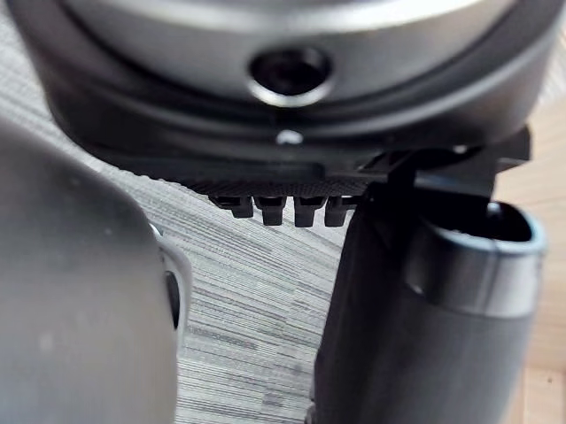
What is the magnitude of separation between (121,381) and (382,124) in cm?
11.8

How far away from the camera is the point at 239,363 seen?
0.504 meters

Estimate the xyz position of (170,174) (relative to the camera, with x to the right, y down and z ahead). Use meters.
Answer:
(-0.029, -0.009, 0.070)

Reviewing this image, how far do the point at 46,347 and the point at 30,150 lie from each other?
2.54 inches

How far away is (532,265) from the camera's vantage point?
0.133 feet

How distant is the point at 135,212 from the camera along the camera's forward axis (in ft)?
0.398

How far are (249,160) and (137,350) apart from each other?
0.310ft

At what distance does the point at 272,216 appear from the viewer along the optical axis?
0.476 feet

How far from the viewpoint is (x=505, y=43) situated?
1.65 inches

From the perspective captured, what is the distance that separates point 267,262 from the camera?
22.00 inches

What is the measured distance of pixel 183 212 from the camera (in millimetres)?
499

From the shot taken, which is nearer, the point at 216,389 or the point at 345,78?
the point at 345,78

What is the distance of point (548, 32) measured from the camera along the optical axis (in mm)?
41

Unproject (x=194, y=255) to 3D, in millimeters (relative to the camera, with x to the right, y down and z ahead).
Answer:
(-164, 81, 497)

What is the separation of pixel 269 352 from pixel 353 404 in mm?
542

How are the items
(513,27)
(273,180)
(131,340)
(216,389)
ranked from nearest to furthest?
1. (513,27)
2. (273,180)
3. (131,340)
4. (216,389)

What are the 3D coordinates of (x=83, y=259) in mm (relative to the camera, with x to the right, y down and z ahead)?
(-65, 16, 89)

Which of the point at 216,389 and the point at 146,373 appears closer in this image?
the point at 146,373

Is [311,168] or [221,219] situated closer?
[311,168]

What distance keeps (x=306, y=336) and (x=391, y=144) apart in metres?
0.601

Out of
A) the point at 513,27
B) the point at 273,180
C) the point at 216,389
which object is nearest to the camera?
the point at 513,27

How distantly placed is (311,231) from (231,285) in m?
0.221

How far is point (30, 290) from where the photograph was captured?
2.87 inches
